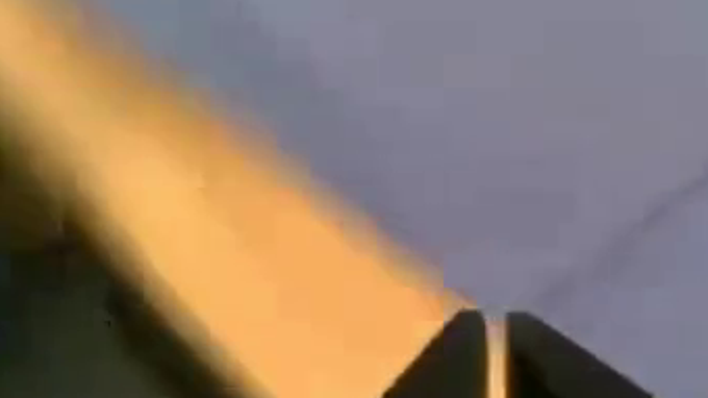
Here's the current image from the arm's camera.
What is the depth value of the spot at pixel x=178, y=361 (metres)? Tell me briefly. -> Looks like 0.164 m.
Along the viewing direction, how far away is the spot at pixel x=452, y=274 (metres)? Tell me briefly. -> Approximately 0.158 m.
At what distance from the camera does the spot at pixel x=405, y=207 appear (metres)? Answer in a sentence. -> The camera is 0.159 m from the spot at pixel x=405, y=207.
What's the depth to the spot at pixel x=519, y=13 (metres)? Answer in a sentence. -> It's roughly 0.156 m from the lens.
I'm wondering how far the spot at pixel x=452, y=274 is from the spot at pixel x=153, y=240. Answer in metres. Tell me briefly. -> Roughly 0.071 m in a straight line.
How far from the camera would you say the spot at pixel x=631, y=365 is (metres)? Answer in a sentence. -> Its depth is about 0.152 m.
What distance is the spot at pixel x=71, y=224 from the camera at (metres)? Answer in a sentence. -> It's about 0.166 m away.
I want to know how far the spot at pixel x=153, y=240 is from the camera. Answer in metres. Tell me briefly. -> Roughly 0.165 m from the viewpoint.
